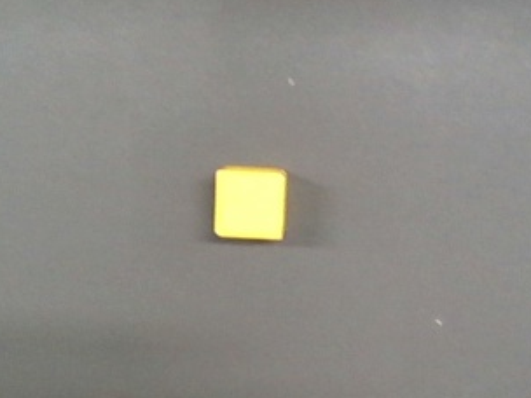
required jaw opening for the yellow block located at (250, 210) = 5.3 centimeters
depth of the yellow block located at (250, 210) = 51.5 centimeters
